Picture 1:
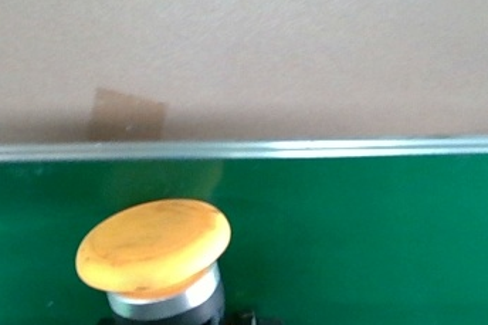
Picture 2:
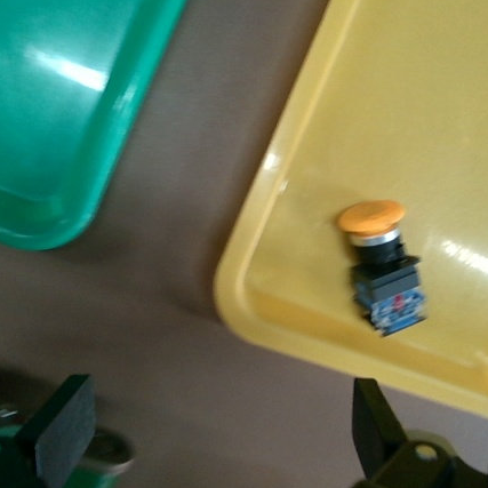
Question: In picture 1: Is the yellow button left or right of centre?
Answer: left

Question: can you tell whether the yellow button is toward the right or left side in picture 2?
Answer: right

